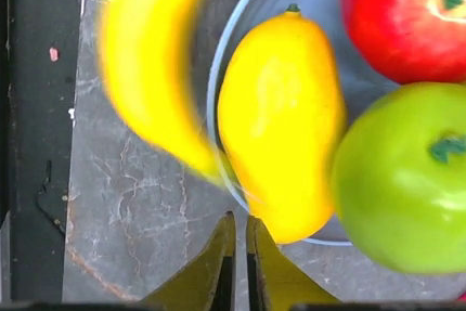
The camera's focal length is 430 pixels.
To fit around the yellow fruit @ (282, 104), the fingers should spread 2 in.
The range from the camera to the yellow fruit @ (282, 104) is 7 in.
